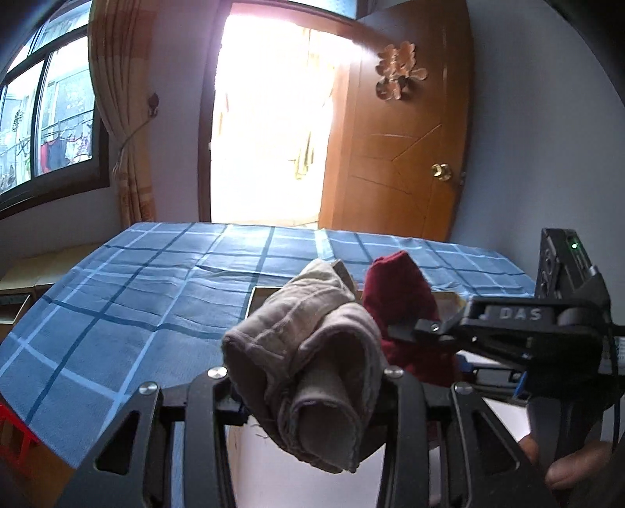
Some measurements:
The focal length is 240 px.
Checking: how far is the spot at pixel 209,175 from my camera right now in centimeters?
Maybe 109.2cm.
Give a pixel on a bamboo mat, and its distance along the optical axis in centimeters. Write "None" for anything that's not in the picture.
None
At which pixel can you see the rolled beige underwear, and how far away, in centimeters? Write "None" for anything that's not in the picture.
308,363, 7.4cm
